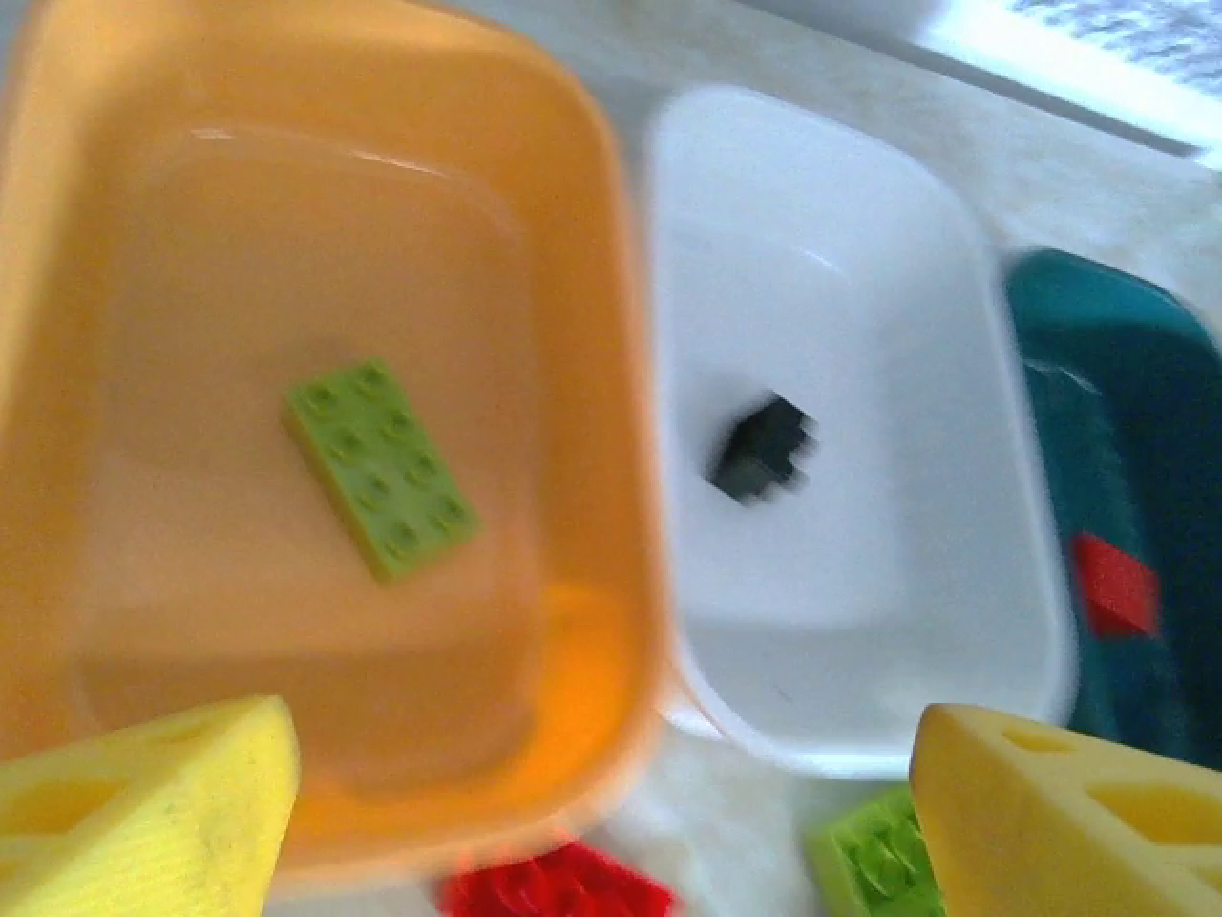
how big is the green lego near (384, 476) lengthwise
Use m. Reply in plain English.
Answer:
The estimated length of the green lego near (384, 476) is 0.063 m.
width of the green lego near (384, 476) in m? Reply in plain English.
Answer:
A grasp on the green lego near (384, 476) requires a jaw opening of about 0.034 m.
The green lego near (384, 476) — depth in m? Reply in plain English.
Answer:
The depth of the green lego near (384, 476) is 0.224 m.
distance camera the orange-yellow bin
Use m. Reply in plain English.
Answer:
The distance between the camera and the orange-yellow bin comes out to 0.257 m.
